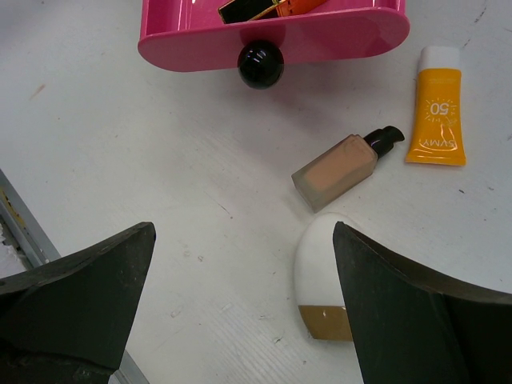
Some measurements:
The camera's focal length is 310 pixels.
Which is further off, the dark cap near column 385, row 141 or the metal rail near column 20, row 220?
metal rail

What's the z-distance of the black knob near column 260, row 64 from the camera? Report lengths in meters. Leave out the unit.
0.194

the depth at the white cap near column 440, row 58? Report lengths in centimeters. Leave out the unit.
28.5

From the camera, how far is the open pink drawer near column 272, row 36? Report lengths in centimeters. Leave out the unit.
19.6

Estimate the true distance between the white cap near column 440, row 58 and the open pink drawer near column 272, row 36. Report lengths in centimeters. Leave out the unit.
18.4

